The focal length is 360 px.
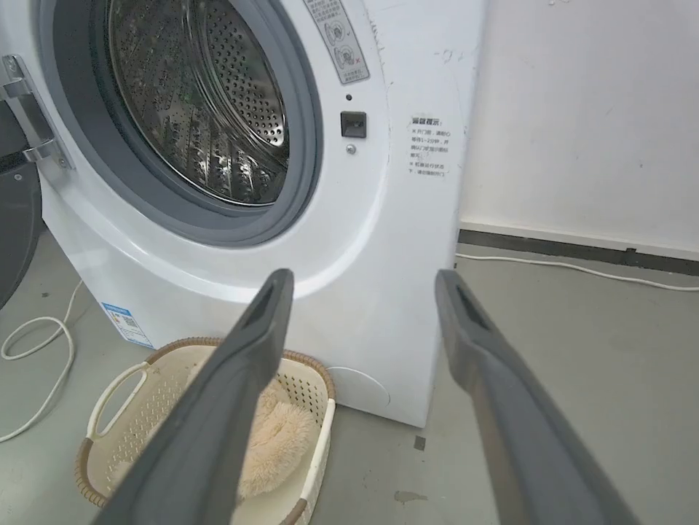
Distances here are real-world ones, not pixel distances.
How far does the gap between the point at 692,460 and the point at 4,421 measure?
3.786ft

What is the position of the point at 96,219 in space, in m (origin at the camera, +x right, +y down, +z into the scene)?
(-0.367, -0.063, 0.511)

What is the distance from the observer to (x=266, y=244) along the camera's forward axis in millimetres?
439

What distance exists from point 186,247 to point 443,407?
48.1 cm

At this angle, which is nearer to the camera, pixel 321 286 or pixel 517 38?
pixel 321 286

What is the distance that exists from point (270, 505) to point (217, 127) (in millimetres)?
516

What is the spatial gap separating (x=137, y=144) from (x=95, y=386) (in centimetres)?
48.6

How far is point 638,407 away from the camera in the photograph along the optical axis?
1.895 ft

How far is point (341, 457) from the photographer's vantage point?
1.811ft

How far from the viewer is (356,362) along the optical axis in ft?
1.61

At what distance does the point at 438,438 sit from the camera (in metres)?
0.57

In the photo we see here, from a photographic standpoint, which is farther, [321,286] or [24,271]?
[24,271]

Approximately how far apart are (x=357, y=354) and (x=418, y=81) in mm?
341

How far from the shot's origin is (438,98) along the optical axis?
255 millimetres

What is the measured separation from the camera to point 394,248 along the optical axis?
349 millimetres

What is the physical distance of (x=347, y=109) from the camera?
30.2 centimetres

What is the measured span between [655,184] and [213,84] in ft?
2.75

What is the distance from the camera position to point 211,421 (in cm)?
6.4

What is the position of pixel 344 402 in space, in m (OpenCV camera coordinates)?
(-0.010, 0.224, 0.576)

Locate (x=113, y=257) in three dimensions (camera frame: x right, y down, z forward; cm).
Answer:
(-35.9, -0.7, 54.0)

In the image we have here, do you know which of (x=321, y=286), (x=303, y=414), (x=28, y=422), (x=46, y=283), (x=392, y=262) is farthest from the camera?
(x=46, y=283)

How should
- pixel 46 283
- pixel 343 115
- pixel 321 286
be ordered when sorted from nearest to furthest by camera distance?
1. pixel 343 115
2. pixel 321 286
3. pixel 46 283

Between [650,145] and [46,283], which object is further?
[46,283]
